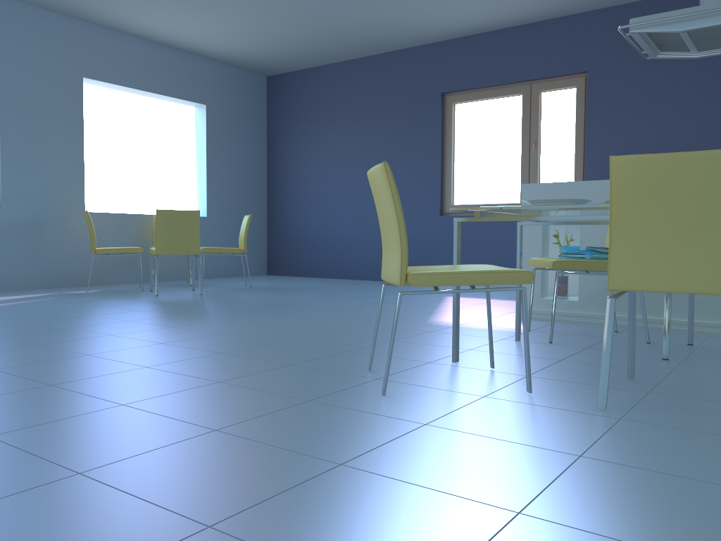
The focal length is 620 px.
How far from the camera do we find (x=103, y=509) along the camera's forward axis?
3.55 ft

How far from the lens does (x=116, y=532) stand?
100cm

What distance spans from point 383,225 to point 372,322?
5.24 ft

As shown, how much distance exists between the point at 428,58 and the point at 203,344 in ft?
15.5

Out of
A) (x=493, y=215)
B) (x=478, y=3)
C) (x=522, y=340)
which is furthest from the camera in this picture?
(x=478, y=3)

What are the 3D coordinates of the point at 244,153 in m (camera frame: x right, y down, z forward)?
(-1.41, -1.43, 7.59)

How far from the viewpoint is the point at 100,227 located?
609 cm

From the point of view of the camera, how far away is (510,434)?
4.97ft

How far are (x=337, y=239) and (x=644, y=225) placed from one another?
18.8 feet

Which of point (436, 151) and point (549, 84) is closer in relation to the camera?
point (549, 84)

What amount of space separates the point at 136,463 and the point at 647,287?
1.34 metres

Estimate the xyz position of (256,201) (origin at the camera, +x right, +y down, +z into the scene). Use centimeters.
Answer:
(-129, -86, 778)

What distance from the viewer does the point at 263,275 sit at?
7851mm

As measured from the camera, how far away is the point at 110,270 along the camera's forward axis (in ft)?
20.3

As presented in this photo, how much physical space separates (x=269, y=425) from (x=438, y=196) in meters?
5.15

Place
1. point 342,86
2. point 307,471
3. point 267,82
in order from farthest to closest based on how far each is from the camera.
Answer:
point 267,82, point 342,86, point 307,471

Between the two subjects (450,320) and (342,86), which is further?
(342,86)

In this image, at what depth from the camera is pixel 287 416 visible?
1.65m

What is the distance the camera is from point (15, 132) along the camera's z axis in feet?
17.8

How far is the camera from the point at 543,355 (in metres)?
2.55

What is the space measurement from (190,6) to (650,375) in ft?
16.2

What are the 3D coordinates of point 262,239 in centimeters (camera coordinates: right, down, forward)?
(-123, -40, 789)

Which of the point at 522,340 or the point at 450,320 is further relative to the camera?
the point at 450,320
